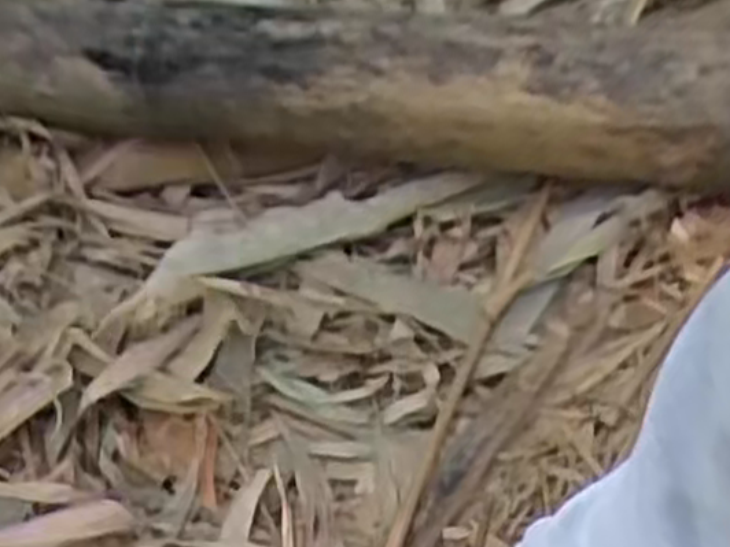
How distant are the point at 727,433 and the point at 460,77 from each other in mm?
556

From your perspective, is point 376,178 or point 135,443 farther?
point 376,178

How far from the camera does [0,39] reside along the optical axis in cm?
91.5

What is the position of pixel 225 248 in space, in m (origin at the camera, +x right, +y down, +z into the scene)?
(-0.112, -0.020, 0.867)

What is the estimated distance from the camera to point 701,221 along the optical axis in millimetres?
811

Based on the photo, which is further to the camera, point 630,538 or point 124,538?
point 124,538

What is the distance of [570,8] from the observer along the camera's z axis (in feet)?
3.336

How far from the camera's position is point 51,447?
784 millimetres

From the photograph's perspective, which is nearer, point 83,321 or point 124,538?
point 124,538

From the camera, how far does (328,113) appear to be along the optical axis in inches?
33.64

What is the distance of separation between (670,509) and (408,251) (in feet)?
1.856

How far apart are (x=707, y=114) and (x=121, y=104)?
18.09 inches

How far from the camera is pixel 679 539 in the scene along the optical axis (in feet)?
1.020

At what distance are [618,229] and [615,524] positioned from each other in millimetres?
503

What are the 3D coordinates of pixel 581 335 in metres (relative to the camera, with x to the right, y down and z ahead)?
(0.156, 0.045, 0.798)

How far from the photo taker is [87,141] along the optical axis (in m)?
0.958

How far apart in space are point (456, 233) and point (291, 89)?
0.174 metres

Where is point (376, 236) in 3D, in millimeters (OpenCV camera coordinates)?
(9, -30, 880)

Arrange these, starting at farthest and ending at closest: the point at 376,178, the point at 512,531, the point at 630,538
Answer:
the point at 376,178
the point at 512,531
the point at 630,538

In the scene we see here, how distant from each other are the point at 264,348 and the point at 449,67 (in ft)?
0.847

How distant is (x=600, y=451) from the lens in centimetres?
73.4

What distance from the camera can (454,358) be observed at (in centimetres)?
80.3

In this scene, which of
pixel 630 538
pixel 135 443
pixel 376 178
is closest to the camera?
pixel 630 538
